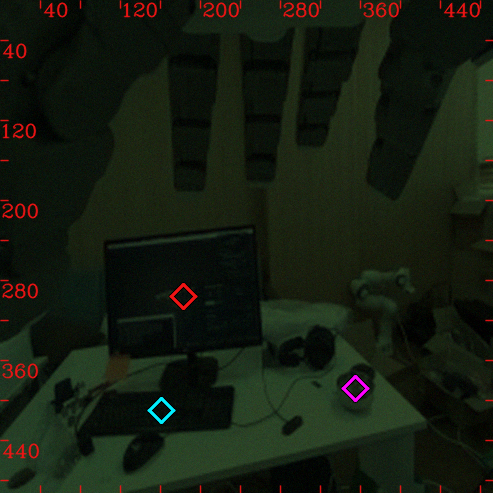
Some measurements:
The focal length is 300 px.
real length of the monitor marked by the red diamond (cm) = 53.2
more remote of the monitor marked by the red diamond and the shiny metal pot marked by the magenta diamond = monitor
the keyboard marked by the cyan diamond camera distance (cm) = 90.6
